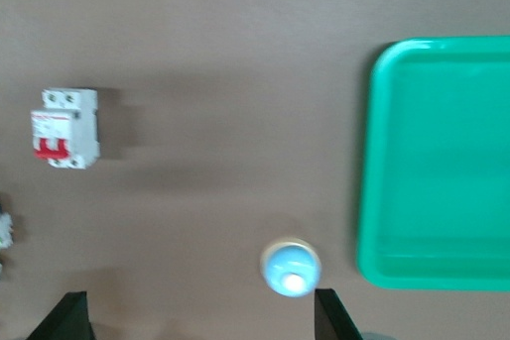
[request] Planning a pinch grasp on the circuit breaker at pixel (63, 126): how wide is it?
a. 0.063 metres
b. 0.034 metres
c. 0.019 metres
d. 0.010 metres
[reply] a. 0.063 metres
[request] Please report the distance between the lens and the green tray.
a. 0.207 metres
b. 0.414 metres
[reply] b. 0.414 metres
[request] What is the distance between the camera and the circuit breaker at pixel (63, 126)?
a. 0.707 metres
b. 2.817 metres
c. 1.411 metres
d. 0.354 metres
[reply] d. 0.354 metres
